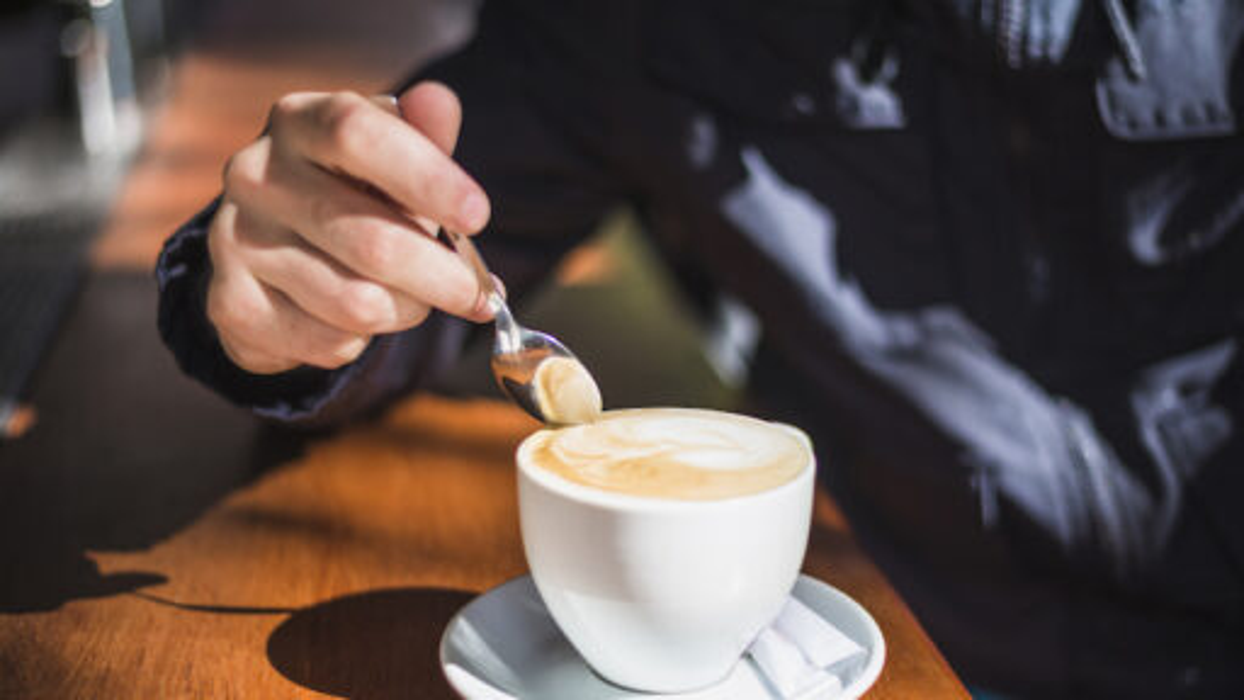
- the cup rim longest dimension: 9.0 centimeters.
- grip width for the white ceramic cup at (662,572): 8.0 centimeters.
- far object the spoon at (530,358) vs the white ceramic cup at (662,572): The spoon.
